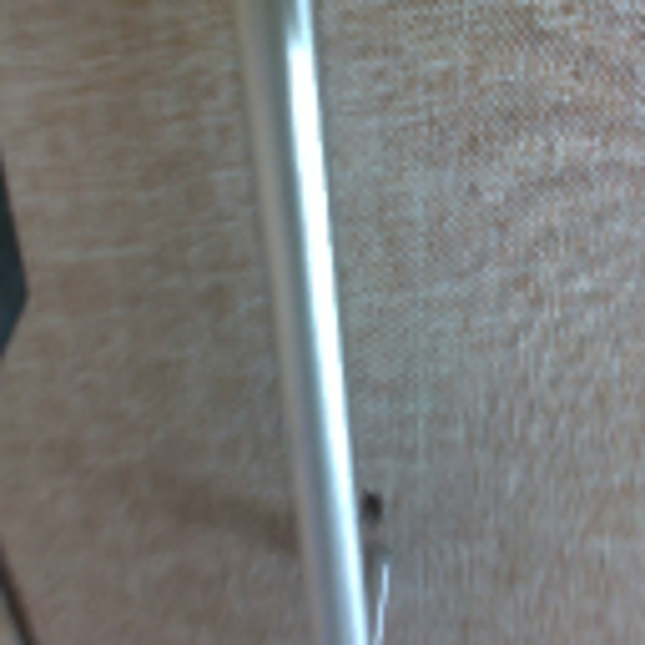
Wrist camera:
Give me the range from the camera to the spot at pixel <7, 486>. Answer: The estimated depth of the spot at pixel <7, 486> from the camera is 16.5 centimetres.
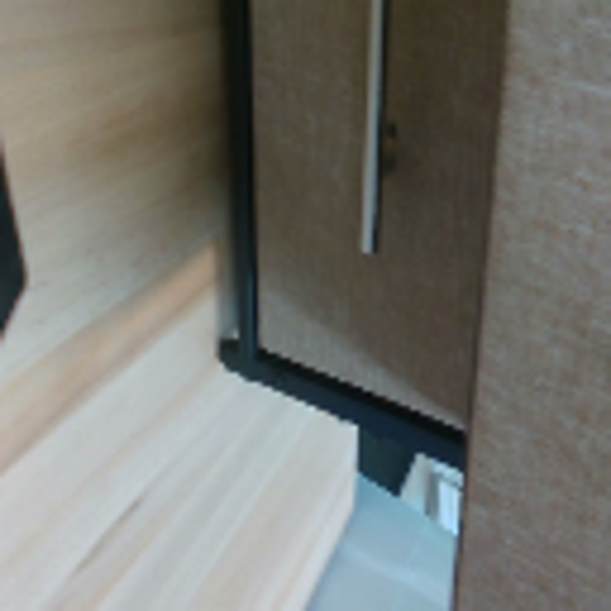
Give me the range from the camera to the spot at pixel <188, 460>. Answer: The estimated depth of the spot at pixel <188, 460> from the camera is 45.7 centimetres.
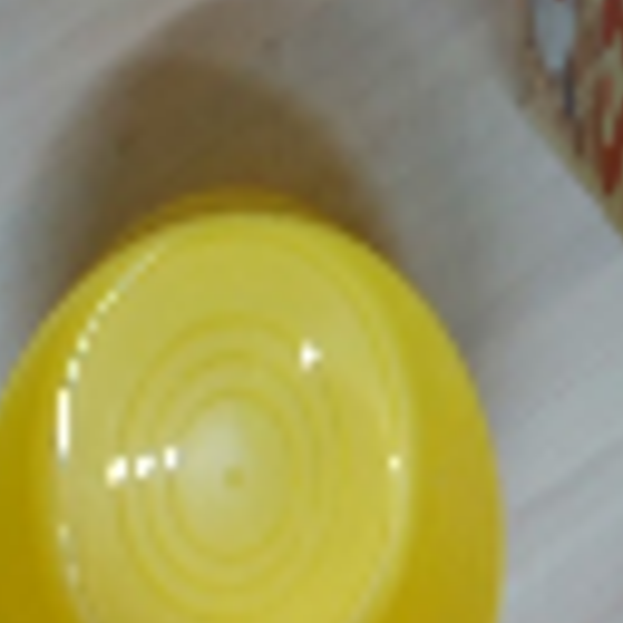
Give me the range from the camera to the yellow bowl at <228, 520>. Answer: The estimated depth of the yellow bowl at <228, 520> from the camera is 30.1 centimetres.
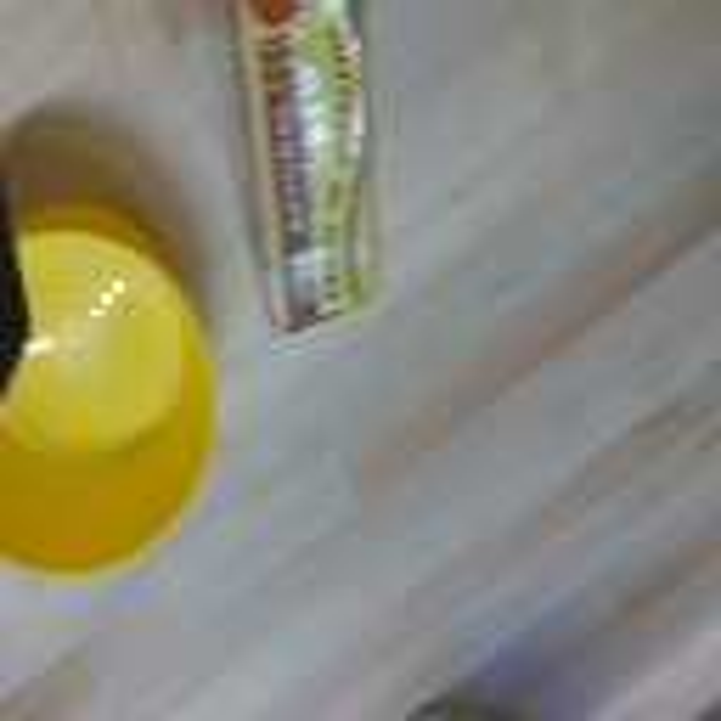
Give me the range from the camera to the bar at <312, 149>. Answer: The estimated depth of the bar at <312, 149> from the camera is 20.4 centimetres.
